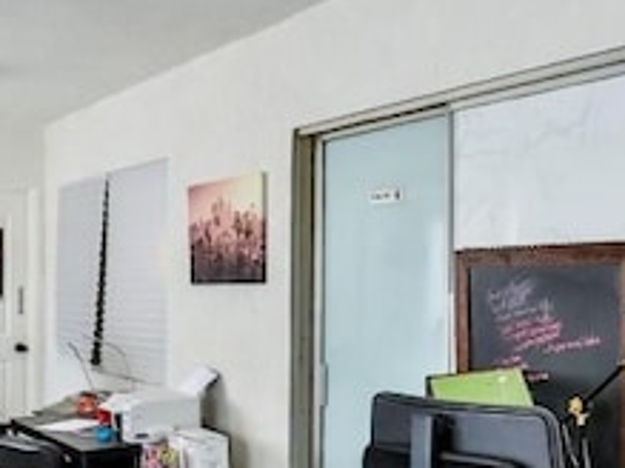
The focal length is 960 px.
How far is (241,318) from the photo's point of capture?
4.10 m

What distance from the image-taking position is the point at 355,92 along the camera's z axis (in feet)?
11.3

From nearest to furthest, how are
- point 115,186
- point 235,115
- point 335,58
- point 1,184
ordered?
point 335,58 < point 235,115 < point 115,186 < point 1,184

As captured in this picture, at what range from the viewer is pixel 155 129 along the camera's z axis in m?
4.93

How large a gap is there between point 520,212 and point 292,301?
1182 mm

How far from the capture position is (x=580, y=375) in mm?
2617

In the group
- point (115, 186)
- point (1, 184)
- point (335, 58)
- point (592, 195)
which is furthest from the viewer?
point (1, 184)

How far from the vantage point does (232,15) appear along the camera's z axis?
3783 mm

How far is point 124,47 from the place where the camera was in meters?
4.30

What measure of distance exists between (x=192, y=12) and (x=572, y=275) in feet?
6.13

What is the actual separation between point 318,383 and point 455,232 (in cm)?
98

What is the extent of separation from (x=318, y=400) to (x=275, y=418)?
0.21 metres

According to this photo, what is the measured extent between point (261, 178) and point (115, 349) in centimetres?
192

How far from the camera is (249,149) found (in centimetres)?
408

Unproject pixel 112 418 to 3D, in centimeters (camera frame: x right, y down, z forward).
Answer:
(-90, 83, 427)

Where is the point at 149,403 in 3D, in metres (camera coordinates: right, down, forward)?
(-0.71, 0.74, 4.14)

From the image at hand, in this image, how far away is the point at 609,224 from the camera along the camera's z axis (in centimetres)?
260

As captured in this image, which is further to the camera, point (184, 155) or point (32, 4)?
point (184, 155)

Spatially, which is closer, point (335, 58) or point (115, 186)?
point (335, 58)

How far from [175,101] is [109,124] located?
0.91 meters

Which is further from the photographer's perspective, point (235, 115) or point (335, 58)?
point (235, 115)

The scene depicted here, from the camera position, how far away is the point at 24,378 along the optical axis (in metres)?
6.48

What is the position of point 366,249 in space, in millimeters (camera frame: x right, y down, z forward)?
(201, 62, 3542)
